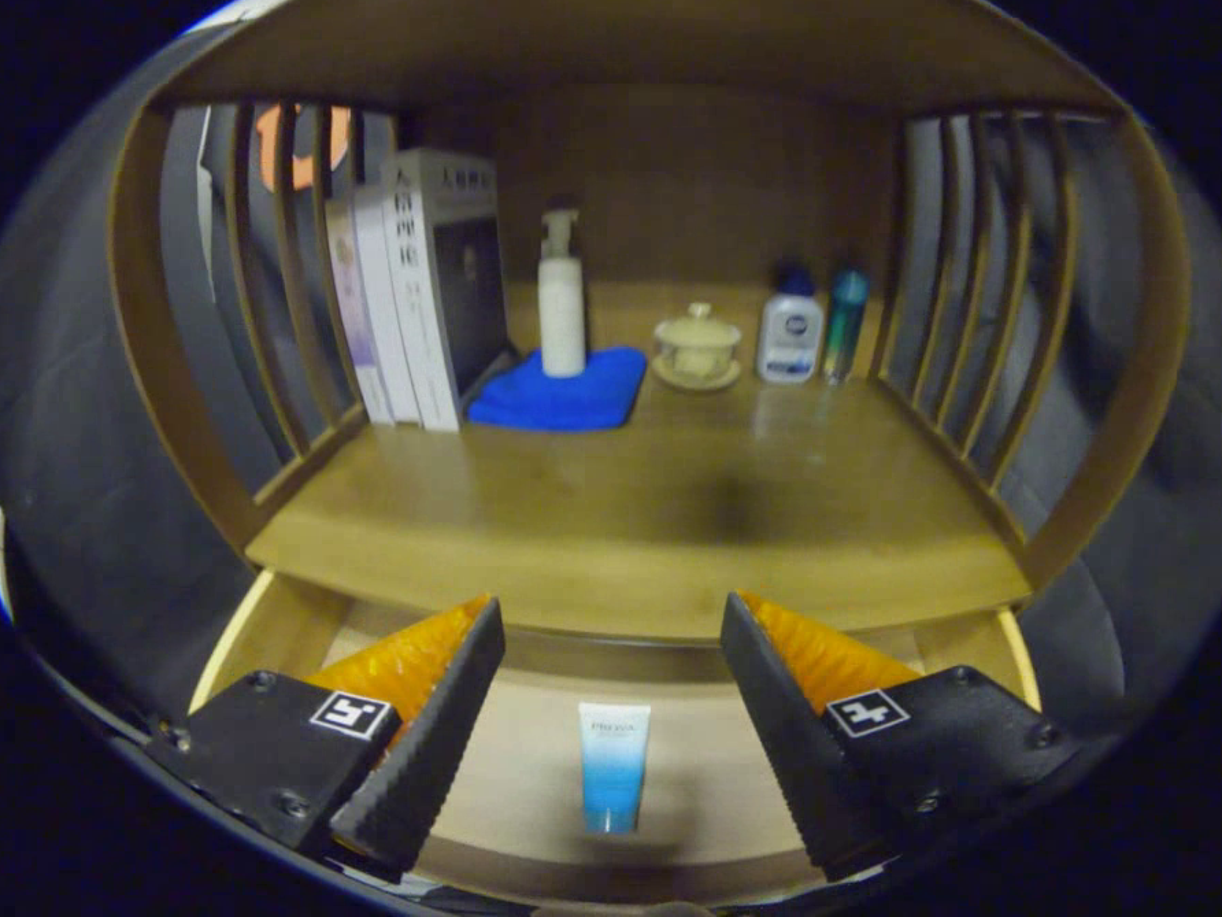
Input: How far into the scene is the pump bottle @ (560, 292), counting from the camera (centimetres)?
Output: Its depth is about 40 cm.
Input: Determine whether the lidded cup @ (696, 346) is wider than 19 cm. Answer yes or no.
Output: no
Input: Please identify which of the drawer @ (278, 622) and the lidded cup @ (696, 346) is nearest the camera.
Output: The drawer is in front.
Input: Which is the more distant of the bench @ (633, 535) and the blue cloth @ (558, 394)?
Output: Looks like the blue cloth.
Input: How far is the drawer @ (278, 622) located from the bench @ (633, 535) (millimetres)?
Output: I'd say 269 mm.
